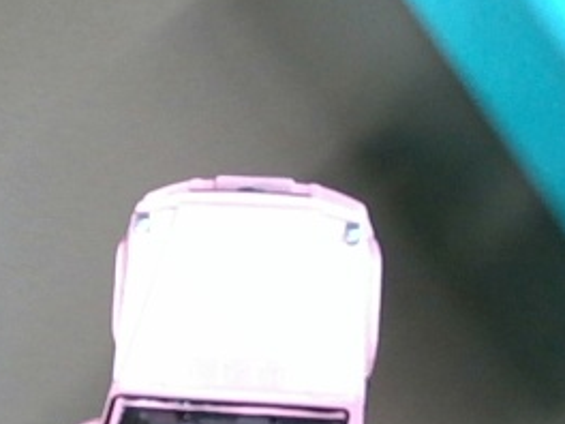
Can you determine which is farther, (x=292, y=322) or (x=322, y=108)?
(x=322, y=108)

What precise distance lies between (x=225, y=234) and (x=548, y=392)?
17.8 centimetres

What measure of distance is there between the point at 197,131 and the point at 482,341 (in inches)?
4.80

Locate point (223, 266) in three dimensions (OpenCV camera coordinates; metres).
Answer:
(-0.011, 0.011, 0.159)

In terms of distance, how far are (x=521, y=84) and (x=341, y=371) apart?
12.3 centimetres

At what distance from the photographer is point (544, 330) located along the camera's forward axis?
11.42 inches

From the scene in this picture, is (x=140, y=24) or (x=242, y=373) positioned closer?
(x=242, y=373)

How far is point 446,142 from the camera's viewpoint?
285 millimetres

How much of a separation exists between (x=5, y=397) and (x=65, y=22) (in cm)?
12.5

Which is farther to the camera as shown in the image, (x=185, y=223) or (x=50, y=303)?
(x=50, y=303)

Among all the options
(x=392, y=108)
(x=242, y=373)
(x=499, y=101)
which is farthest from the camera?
(x=392, y=108)

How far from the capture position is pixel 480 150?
28.6 cm

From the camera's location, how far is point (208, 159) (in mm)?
279

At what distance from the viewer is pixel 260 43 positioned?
280 millimetres

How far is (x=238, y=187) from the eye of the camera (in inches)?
6.58

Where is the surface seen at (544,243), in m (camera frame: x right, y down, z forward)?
(0.091, 0.011, 0.289)

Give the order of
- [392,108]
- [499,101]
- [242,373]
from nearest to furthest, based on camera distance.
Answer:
[242,373] < [499,101] < [392,108]

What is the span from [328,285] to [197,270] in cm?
2.5

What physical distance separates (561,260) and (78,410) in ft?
0.575

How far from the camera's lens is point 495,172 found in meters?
0.287

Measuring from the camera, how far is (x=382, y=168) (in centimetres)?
28.4

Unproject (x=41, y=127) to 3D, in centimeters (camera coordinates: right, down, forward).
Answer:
(-7.8, -2.7, 27.4)

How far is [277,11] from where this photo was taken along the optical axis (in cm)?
28.0
